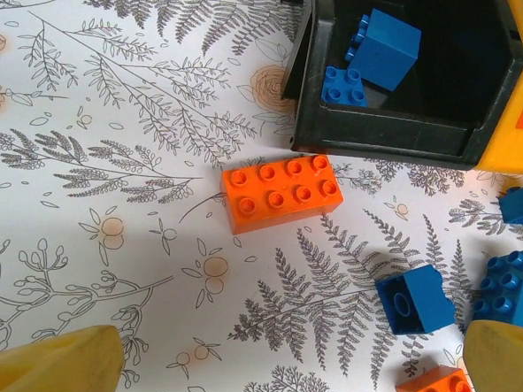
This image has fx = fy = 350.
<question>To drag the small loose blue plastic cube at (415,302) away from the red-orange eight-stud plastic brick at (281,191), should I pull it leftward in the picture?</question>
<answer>No.</answer>
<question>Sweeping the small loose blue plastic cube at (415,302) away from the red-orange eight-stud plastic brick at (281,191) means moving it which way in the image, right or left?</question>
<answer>Right.</answer>
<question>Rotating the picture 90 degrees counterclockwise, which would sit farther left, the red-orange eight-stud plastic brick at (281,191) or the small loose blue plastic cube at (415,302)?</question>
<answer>The red-orange eight-stud plastic brick.</answer>
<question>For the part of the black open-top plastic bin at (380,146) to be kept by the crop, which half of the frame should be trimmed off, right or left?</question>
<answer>Left.</answer>
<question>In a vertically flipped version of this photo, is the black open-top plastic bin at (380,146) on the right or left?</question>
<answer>Right.</answer>
